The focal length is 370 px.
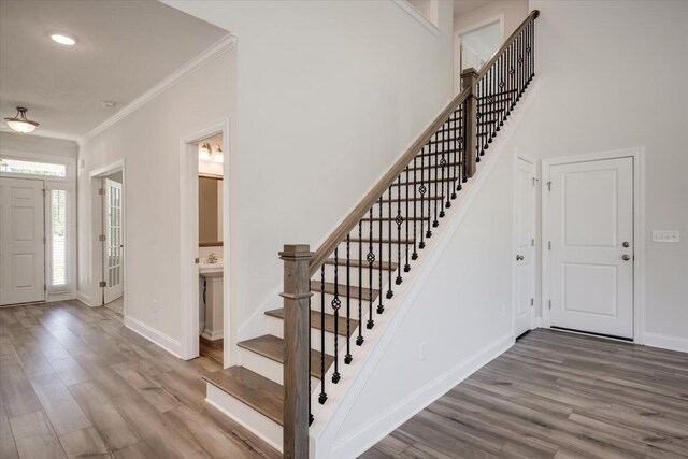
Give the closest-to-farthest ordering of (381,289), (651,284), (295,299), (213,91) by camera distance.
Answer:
(295,299)
(381,289)
(213,91)
(651,284)

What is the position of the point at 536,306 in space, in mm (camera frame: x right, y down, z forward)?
(2377, 953, 4598)

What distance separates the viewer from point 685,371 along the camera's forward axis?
3.22 m

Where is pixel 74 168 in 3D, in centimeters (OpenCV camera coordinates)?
(-458, -104, 635)

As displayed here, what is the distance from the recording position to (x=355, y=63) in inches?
152

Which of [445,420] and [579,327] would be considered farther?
[579,327]

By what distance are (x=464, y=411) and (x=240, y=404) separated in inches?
58.7

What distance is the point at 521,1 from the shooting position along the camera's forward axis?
18.8 feet

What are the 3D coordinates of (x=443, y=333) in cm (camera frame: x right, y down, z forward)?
(74, 77, 277)

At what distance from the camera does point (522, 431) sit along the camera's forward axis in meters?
2.29

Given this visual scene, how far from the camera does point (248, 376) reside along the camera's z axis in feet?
8.52

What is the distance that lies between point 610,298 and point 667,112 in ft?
6.57

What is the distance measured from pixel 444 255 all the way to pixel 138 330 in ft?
12.0

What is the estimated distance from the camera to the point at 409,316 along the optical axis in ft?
7.93

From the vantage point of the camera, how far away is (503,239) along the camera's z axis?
371 cm

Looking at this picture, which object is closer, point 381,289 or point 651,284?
point 381,289

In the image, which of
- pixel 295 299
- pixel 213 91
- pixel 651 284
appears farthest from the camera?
pixel 651 284

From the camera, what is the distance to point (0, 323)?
485 centimetres

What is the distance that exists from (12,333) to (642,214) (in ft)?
23.5

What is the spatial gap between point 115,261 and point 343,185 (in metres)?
4.80

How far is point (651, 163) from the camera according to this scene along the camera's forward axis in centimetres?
385

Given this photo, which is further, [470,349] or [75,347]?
[75,347]

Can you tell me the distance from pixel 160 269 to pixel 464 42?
6.37m
